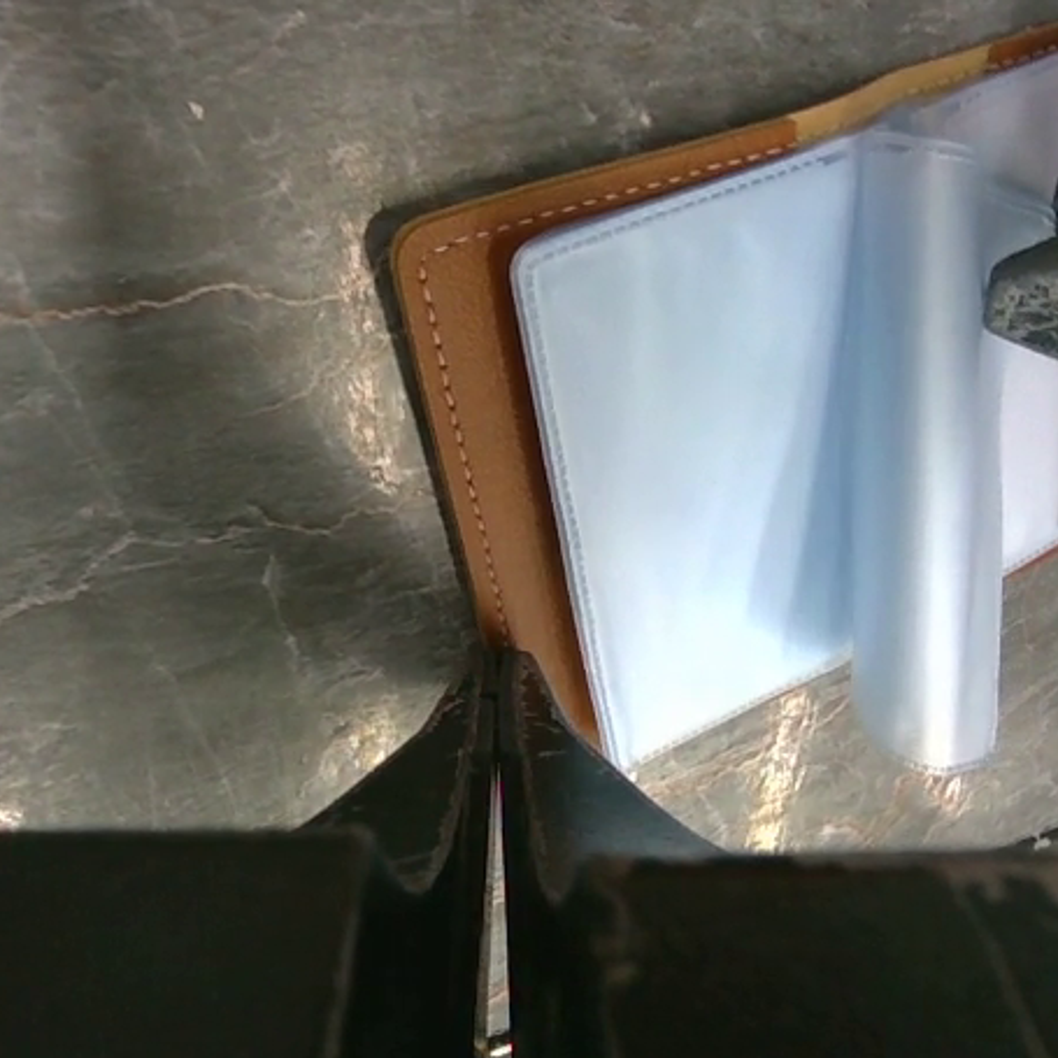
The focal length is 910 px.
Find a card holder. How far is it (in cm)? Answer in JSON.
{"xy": [803, 466], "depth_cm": 15.1}
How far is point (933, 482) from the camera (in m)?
0.14
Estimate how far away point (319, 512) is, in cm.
12.8
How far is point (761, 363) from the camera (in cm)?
14.0
